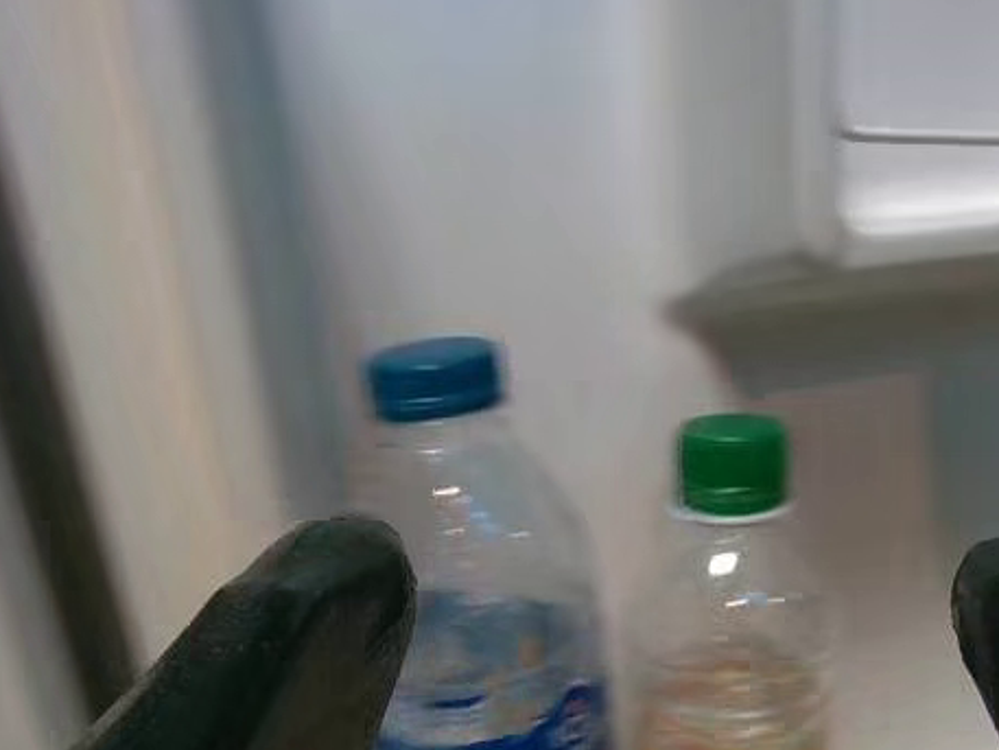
- Going from the top of the image toward the bottom, which do you get to later: the bottle at (729, 622) or the green cap at (733, 453)?
- The bottle
- If a curtain were drawn across the photo starting from the right edge, would the bottle at (729, 622) be hidden before the centre is?
- Yes
